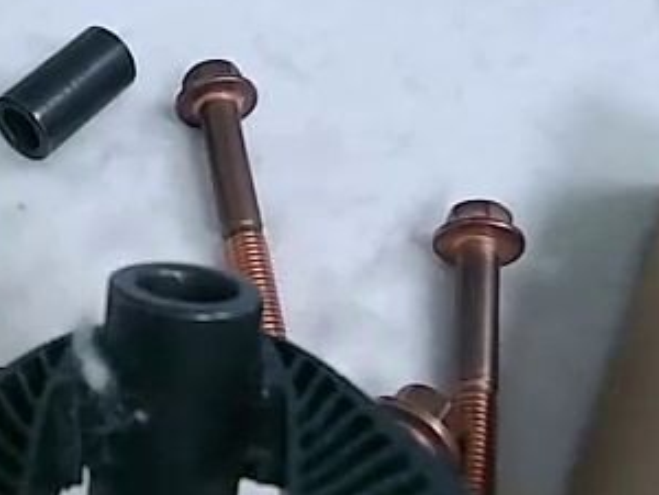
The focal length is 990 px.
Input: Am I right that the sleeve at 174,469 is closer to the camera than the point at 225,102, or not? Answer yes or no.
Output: Yes.
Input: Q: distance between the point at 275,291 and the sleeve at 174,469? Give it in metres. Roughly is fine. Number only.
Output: 0.10
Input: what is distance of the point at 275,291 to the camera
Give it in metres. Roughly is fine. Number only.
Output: 0.22
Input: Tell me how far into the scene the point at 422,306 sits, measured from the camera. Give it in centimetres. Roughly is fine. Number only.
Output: 23
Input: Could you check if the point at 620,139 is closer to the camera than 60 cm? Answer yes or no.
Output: Yes.
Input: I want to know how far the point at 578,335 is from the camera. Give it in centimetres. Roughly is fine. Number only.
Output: 24
